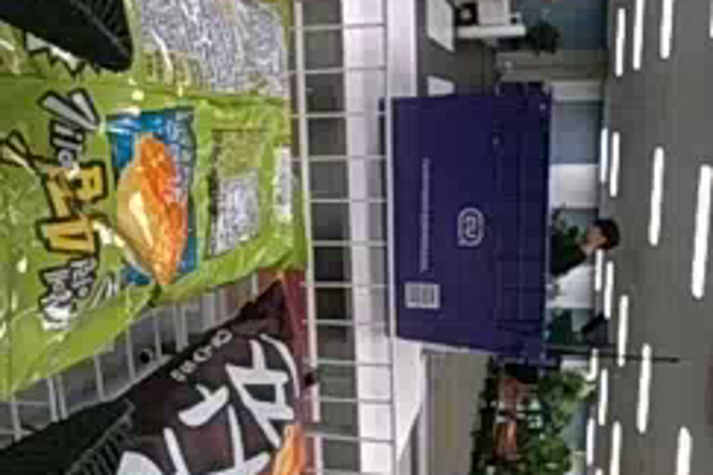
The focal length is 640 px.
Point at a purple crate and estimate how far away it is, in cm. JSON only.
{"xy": [470, 145], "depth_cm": 120.1}
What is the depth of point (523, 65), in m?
12.644
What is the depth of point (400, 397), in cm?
155.6
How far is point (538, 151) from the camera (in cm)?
116.3
